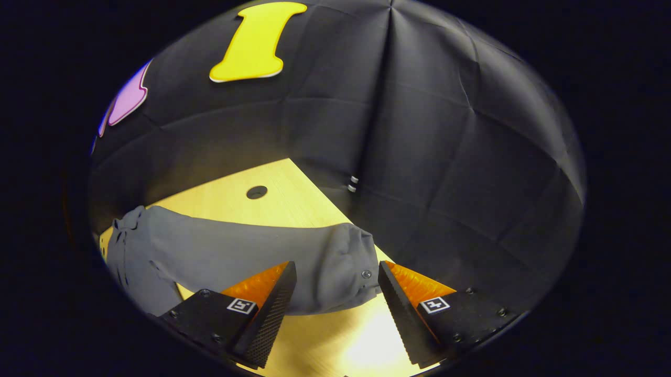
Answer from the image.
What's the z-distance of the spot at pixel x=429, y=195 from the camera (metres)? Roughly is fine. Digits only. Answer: 0.44
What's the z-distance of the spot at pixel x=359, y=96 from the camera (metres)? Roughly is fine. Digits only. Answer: 0.43
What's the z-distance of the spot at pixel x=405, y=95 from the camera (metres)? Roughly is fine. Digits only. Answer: 0.36
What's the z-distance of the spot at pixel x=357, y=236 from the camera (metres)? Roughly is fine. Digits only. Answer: 0.24
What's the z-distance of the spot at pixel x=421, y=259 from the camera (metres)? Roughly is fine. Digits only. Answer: 0.51
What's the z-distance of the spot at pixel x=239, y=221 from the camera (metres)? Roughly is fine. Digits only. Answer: 0.27
